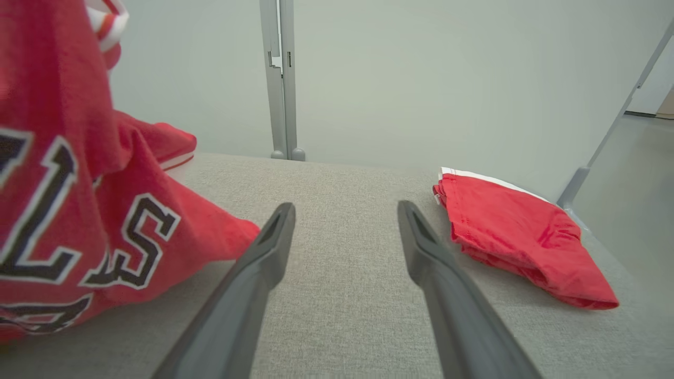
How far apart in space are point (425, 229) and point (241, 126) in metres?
0.715

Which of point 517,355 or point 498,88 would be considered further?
point 498,88

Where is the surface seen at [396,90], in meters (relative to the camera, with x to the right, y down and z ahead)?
(0.157, -0.249, 0.666)

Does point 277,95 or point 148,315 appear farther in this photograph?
point 277,95

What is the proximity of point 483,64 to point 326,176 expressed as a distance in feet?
1.716

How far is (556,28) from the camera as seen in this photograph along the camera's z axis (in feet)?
1.899

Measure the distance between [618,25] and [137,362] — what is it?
1.038 meters

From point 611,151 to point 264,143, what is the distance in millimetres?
1049

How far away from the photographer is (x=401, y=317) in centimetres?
21.1

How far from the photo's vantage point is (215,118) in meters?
0.702

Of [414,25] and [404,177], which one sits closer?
[404,177]

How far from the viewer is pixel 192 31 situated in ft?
1.934

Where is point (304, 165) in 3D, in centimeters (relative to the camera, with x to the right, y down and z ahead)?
(-5.4, -3.9, 44.4)

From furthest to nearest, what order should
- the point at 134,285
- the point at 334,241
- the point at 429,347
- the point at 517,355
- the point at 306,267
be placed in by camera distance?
the point at 334,241
the point at 306,267
the point at 429,347
the point at 134,285
the point at 517,355

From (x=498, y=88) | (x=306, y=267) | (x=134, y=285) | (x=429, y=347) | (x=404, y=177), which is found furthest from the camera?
(x=498, y=88)

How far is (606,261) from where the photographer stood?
0.947ft

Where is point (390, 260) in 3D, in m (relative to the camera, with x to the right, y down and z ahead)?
(0.055, 0.073, 0.258)

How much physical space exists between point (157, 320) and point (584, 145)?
3.461ft

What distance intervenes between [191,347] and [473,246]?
0.766ft

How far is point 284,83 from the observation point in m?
0.659

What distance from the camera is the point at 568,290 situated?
0.208m

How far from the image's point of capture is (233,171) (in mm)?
393

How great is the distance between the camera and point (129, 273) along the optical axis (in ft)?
0.477
